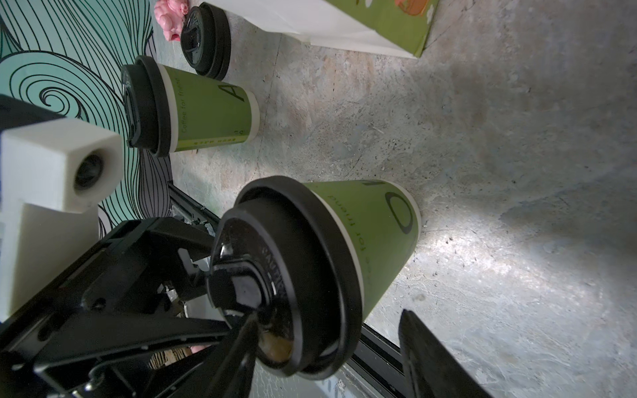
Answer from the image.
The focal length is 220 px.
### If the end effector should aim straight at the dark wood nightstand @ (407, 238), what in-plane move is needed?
No dark wood nightstand in view, so I can't say.

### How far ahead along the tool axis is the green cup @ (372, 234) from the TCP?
Ignoring sideways offset, the green cup @ (372, 234) is ahead of the fingertips along the gripper's pointing direction by 2.6 cm.

